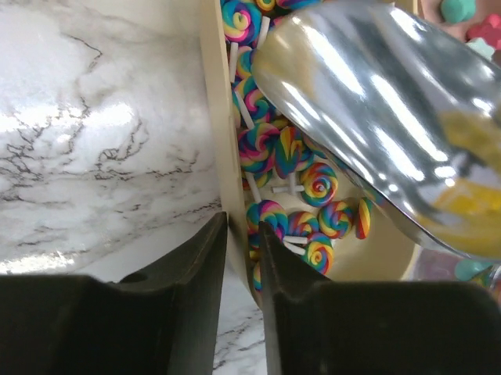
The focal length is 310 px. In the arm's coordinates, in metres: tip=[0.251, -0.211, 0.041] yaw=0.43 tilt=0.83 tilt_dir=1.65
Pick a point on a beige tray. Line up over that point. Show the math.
Beige tray: pixel (383, 257)
Where the gripper would land: (239, 229)
Offset right in the picture ≈ 0.088 m
Offset up in the picture ≈ -0.024 m
Picture right, in the arm's axes = (cos(yaw), sin(yaw)) = (cos(0.43), sin(0.43)) = (0.909, 0.417)
Picture up, in the arm's axes = (-sin(yaw), cos(yaw)) = (-0.417, 0.909)
Move = offset right * picture right + offset up * picture up = 0.088 * (0.909, 0.417) + (-0.024) * (-0.417, 0.909) = (0.090, 0.015) m
New position = tip + move = (0.251, -0.211) + (0.090, 0.015) = (0.341, -0.196) m
Distance to move = sqrt(0.090^2 + 0.015^2) = 0.091 m
Lined up already (within 0.02 m)? 0.091 >= 0.02, so no
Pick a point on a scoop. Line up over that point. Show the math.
Scoop: pixel (388, 94)
Where the gripper would land: (239, 229)
Offset right in the picture ≈ 0.034 m
Offset up in the picture ≈ 0.056 m
Picture right, in the arm's axes = (cos(yaw), sin(yaw)) = (cos(0.43), sin(0.43)) = (0.909, 0.417)
Picture up, in the arm's axes = (-sin(yaw), cos(yaw)) = (-0.417, 0.909)
Move = offset right * picture right + offset up * picture up = 0.034 * (0.909, 0.417) + 0.056 * (-0.417, 0.909) = (0.008, 0.065) m
New position = tip + move = (0.251, -0.211) + (0.008, 0.065) = (0.259, -0.146) m
Distance to move = sqrt(0.008^2 + 0.065^2) = 0.065 m
Lined up already (within 0.02 m)? 0.065 >= 0.02, so no
